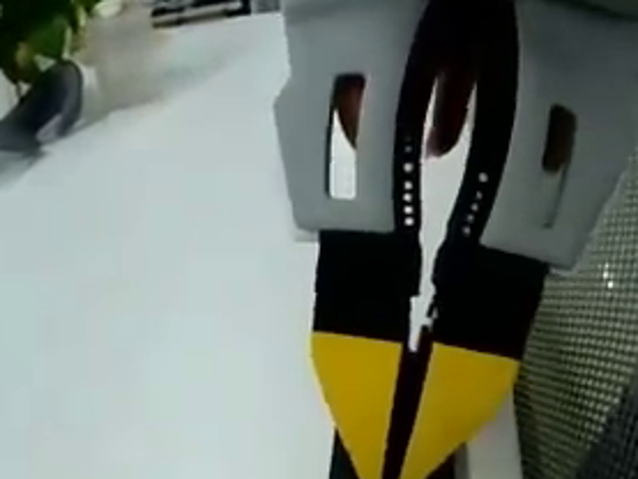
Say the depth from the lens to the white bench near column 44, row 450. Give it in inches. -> roughly 6.3 inches
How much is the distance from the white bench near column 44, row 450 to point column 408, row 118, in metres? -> roughly 0.177 metres
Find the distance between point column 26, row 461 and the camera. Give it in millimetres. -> roughly 156 millimetres
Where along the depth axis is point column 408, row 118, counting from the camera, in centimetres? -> roughly 10.6 centimetres
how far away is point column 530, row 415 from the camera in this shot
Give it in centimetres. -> roughly 16.1 centimetres
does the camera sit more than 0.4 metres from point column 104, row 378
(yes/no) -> no
